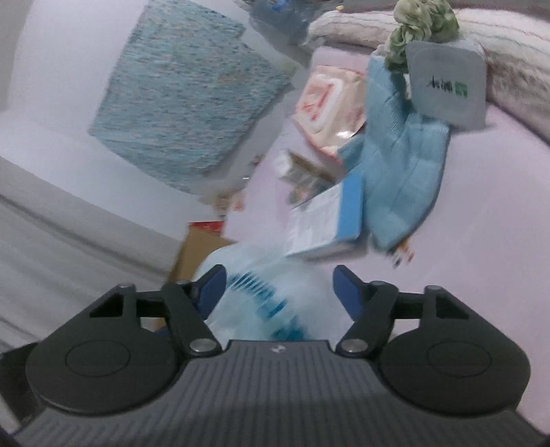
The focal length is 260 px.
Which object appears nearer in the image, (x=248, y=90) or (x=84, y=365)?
(x=84, y=365)

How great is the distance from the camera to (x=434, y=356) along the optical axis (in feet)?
0.157

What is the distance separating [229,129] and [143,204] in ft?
2.866

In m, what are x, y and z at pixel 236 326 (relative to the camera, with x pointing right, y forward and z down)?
(-0.037, 0.201, 0.094)

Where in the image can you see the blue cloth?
(398, 164)

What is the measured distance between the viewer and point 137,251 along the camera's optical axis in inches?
64.89

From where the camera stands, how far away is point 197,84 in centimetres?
152.5

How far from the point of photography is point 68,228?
4.451 feet

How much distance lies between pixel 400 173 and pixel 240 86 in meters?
1.632

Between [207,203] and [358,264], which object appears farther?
[207,203]

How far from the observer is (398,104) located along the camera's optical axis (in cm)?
21.0

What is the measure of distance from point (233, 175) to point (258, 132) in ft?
1.330

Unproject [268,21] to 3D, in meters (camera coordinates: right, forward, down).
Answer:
(-0.063, 1.180, -1.142)

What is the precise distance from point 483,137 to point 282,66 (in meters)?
1.664

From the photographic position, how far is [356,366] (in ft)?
0.162

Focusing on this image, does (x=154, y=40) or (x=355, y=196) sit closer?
(x=355, y=196)

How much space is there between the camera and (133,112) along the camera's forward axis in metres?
1.598

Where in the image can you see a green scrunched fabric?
(422,23)

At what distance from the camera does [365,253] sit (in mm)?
265
